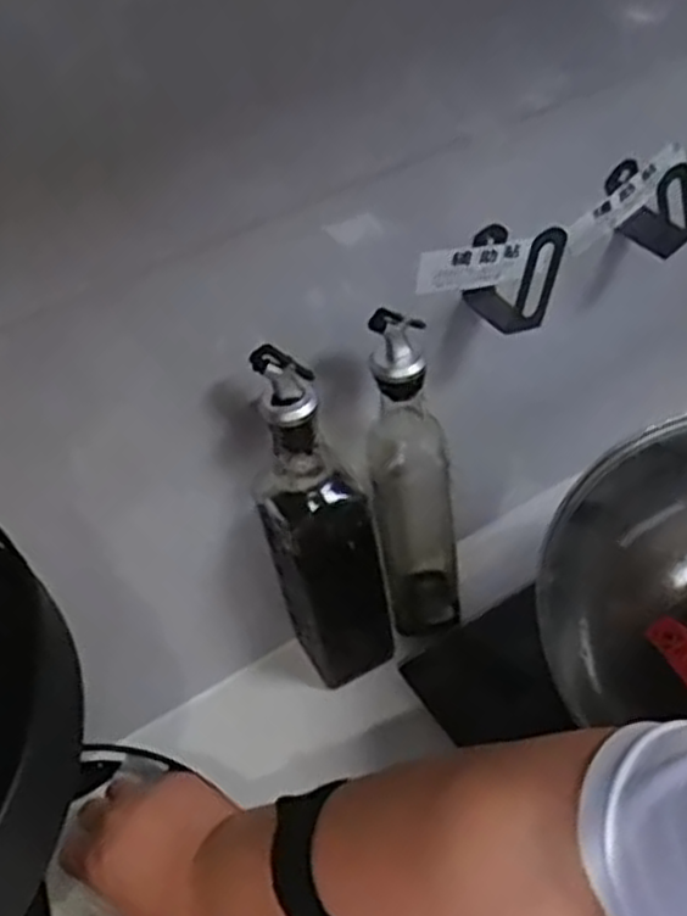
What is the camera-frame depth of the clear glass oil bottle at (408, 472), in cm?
62.6
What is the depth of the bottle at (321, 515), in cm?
60.0
